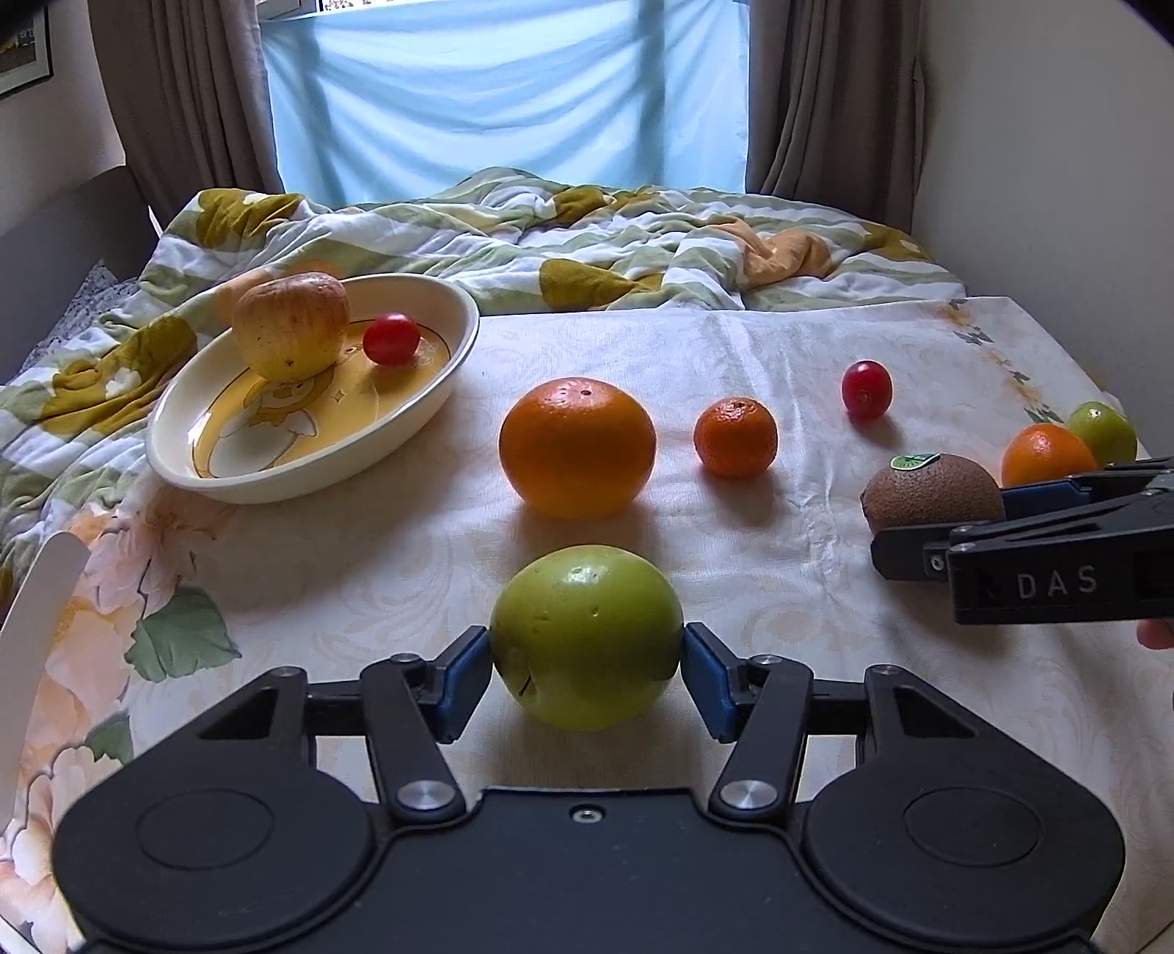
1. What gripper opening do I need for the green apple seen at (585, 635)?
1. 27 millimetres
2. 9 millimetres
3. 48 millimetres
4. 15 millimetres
3
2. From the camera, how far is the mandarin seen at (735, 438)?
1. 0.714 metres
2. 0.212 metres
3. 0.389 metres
2
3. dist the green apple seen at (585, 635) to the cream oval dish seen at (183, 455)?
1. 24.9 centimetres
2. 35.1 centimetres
1
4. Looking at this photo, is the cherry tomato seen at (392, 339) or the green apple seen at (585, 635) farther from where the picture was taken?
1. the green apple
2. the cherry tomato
2
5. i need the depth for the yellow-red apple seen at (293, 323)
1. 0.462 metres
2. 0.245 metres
2
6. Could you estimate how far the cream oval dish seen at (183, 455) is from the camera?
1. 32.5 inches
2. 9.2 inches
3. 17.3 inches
2
